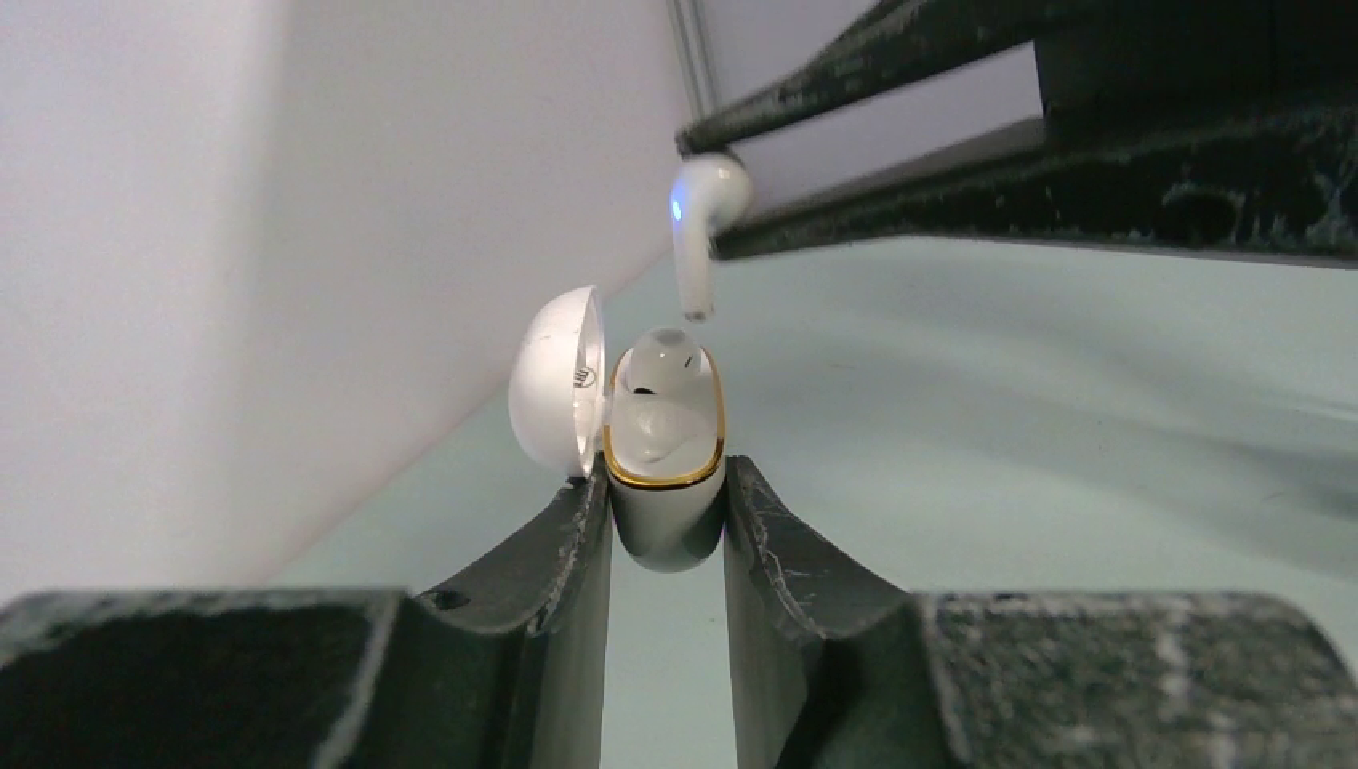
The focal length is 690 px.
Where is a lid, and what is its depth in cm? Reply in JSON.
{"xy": [558, 380], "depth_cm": 12.7}
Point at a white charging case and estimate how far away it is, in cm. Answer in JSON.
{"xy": [660, 430], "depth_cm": 12.9}
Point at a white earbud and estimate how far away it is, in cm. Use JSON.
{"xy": [707, 217], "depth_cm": 12.9}
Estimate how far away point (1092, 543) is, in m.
0.421
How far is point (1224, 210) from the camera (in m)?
0.089
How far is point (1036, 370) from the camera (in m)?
0.554
